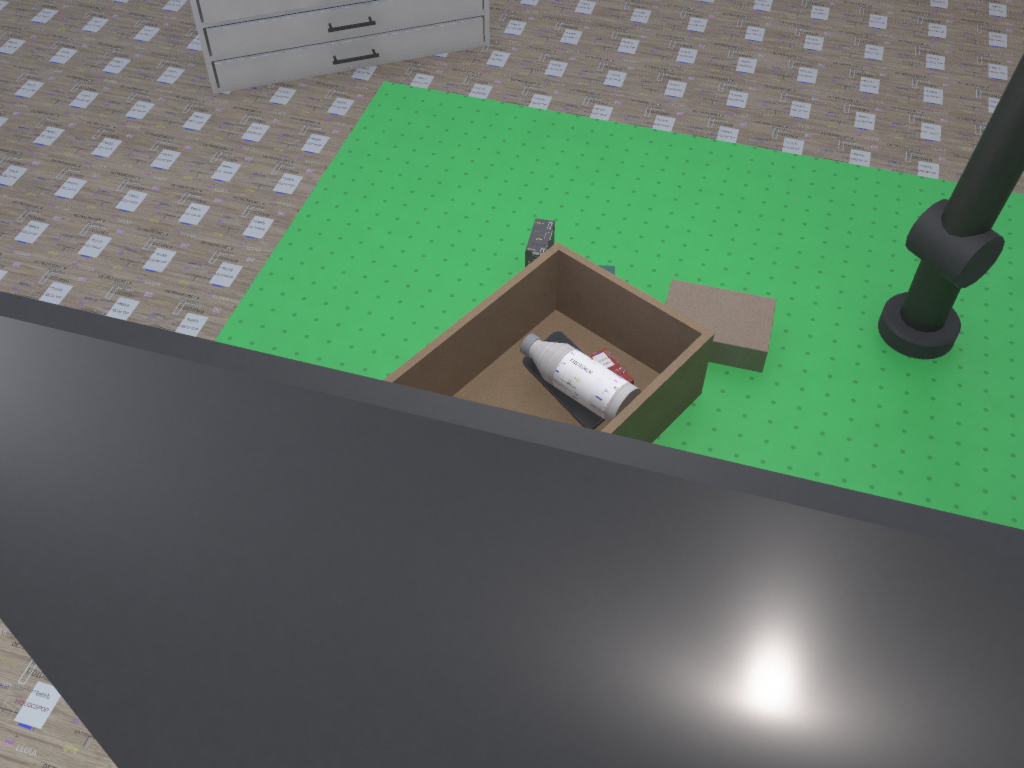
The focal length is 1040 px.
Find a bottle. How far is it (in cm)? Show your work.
Position in the image: (580, 377)
Opposite edges: (565, 392), (587, 357)
Apparent size = √((587 − 565)² + (392 − 357)²) = 41 px
Actual size ≈ 5.3 cm
Depth = focal length × actual size ÷ apparent size = 1040 × 5.3 ÷ 41 = 134.4 cm
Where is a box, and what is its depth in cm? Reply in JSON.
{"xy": [729, 321], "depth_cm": 144.7}
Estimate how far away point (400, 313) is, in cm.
151.7
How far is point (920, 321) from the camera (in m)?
1.435
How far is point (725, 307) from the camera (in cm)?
146.4
